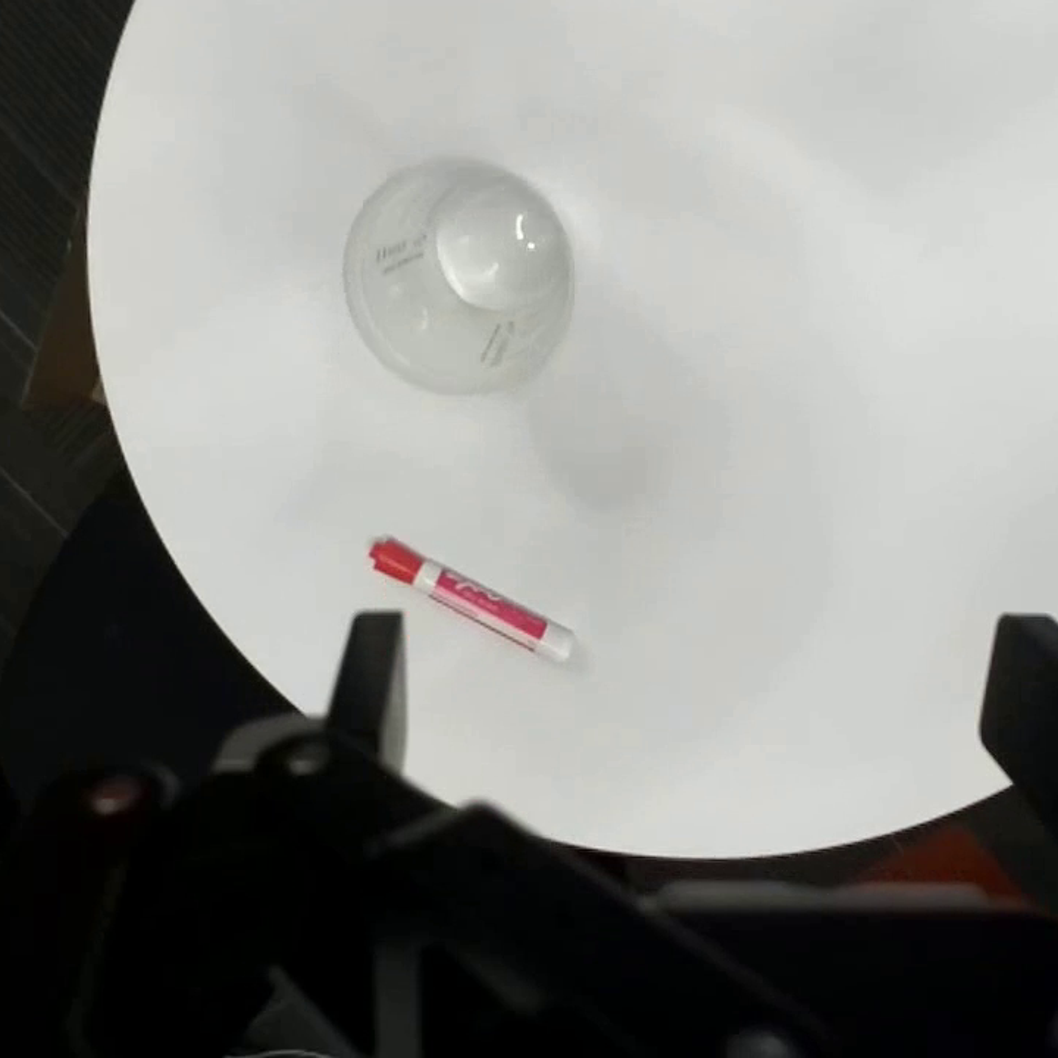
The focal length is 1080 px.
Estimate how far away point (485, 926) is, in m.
0.084
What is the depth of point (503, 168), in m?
0.507
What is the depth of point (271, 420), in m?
0.577
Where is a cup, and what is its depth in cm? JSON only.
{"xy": [457, 279], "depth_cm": 52.5}
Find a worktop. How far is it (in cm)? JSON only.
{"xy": [938, 296], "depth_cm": 50.1}
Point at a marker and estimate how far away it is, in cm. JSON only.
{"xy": [481, 606], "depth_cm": 57.8}
